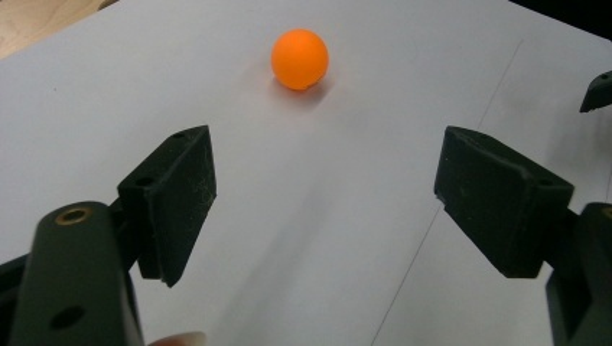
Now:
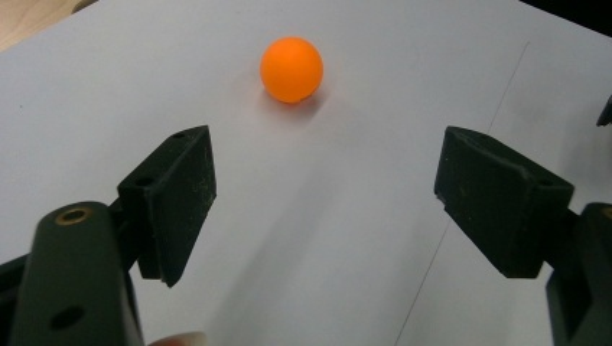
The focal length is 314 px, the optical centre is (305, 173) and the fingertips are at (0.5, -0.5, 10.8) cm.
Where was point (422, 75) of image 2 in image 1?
[421, 69]
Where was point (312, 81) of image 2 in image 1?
[318, 70]
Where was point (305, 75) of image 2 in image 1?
[311, 65]
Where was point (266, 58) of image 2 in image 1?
[276, 49]
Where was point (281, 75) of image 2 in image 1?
[290, 65]
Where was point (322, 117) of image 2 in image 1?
[327, 105]
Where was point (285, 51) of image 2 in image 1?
[293, 42]
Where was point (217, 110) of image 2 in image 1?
[229, 98]
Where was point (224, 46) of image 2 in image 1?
[237, 41]
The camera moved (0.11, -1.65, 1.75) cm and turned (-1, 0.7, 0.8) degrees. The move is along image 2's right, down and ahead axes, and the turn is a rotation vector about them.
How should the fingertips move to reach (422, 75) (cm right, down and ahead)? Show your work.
Match in image 1: (421, 69)
Lens distortion: small
With the camera's turn undone = (421, 69) rotated by (1, -0.7, -0.8) degrees = (416, 62)
Parallax in y = 62 - 75 = -13 px
Pixels from centre = 62 - 173 = -111 px
Depth = (focal length * move down - pixels from centre * move ahead) / parallax = (314 * (-1.65) - (-111) * 1.75) / (-13) = (-518.1 - (-194.25)) / (-13) = -323.85 / (-13) = 24.9 cm
Right of the camera = (x - centre x) * depth / focal length = (422 - 305) * 24.9 / 314 = 9.3 cm
Down from the camera = (y - centre y) * depth / focal length = (75 - 173) * 24.9 / 314 = -7.8 cm
Offset = (right, down, depth) - fingertips = (9.3, -7.8, 24.9) - (0.5, -0.5, 10.8) = (8.8, -7.3, 14.1) cm
Would closing now pinch that exact spot? no
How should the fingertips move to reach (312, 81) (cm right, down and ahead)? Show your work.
Match in image 1: (318, 70)
Lens distortion: small
With the camera's turn undone = (318, 70) rotated by (1, -0.7, -0.8) degrees = (313, 64)
Parallax in y = 64 - 81 = -17 px
Pixels from centre = 64 - 173 = -109 px
Depth = (focal length * move down - pixels from centre * move ahead) / parallax = (314 * (-1.65) - (-109) * 1.75) / (-17) = (-518.1 - (-190.75)) / (-17) = -327.35 / (-17) = 19.3 cm
Right of the camera = (x - centre x) * depth / focal length = (312 - 305) * 19.3 / 314 = 0.4 cm
Down from the camera = (y - centre y) * depth / focal length = (81 - 173) * 19.3 / 314 = -5.7 cm
Offset = (right, down, depth) - fingertips = (0.4, -5.7, 19.3) - (0.5, -0.5, 10.8) = (-0.1, -5.2, 8.5) cm
Would closing now pinch that exact spot? no
